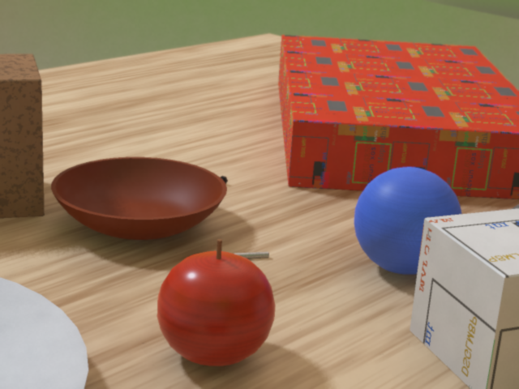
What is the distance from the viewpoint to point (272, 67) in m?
1.10

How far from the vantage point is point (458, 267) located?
0.49 meters

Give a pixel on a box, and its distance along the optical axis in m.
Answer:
[396, 115], 0.755 m

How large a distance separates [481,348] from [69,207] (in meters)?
0.27

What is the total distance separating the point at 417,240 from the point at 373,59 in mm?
386

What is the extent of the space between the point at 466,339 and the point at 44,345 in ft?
0.69

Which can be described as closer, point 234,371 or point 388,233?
point 234,371

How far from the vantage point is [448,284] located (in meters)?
0.50

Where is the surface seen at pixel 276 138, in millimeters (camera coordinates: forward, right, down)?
(857, 15, -50)

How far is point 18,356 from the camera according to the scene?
0.47 metres

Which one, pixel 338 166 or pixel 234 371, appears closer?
pixel 234 371

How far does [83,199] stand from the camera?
26.30 inches

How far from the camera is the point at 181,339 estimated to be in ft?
1.56

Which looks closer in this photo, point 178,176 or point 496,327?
point 496,327

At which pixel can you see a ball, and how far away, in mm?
(401,215), 576 mm

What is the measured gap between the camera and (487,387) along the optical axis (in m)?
0.48

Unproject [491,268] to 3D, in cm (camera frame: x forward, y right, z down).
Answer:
(46.5, 11.1, 3.5)

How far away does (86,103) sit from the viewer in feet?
3.02

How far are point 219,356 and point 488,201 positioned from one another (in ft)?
1.11
